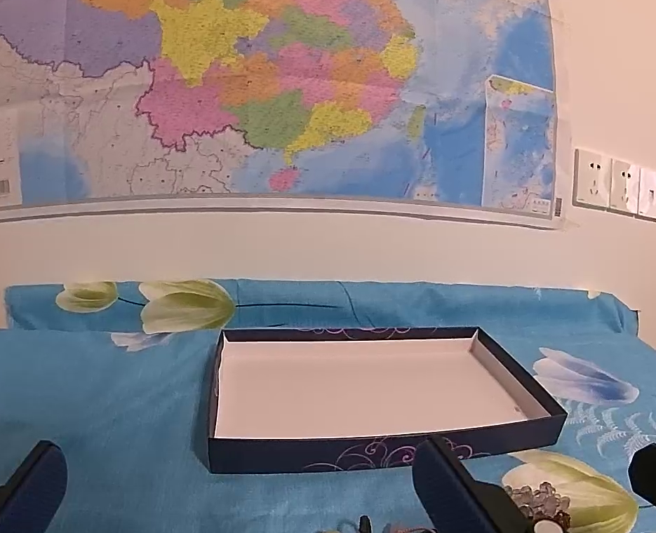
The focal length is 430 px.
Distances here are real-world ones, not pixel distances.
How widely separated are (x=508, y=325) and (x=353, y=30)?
448mm

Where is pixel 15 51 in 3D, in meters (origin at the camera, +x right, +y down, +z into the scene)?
(-0.397, -0.315, 0.421)

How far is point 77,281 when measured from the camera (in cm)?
51.3

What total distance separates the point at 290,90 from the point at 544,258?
0.447 metres

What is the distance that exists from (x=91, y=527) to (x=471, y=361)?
40.9cm

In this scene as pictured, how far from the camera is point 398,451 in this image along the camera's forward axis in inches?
11.30

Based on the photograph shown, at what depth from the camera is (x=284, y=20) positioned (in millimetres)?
477

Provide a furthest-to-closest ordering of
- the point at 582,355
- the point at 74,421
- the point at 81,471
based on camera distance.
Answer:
the point at 582,355 > the point at 74,421 > the point at 81,471

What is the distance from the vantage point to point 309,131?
521mm

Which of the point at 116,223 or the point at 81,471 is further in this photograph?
the point at 116,223

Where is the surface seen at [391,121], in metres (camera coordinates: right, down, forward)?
(0.088, -0.187, 0.535)

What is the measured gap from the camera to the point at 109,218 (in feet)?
1.656

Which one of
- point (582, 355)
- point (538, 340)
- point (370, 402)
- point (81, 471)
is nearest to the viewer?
point (81, 471)

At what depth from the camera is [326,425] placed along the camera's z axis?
335 millimetres

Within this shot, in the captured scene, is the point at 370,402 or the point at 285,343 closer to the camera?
the point at 370,402

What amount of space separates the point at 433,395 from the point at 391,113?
13.56 inches

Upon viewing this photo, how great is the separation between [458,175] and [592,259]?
0.302m

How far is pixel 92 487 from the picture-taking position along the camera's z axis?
0.230 metres

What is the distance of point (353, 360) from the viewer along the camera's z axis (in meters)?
0.447

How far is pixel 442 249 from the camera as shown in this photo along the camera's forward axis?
0.591 m

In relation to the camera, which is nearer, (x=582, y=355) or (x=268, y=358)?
(x=268, y=358)

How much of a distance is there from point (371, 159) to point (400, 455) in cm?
37.1

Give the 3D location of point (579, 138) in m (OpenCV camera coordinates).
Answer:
(0.411, -0.211, 0.586)
